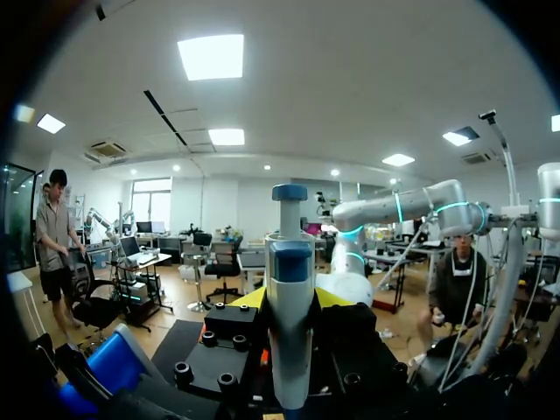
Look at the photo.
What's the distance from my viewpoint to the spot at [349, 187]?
About 5.89 m.
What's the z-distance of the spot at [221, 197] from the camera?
About 4.98 m.
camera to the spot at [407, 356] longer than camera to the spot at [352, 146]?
No.
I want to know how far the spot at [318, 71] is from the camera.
About 1.42 m.
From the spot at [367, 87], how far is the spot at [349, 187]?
About 4.50 m.
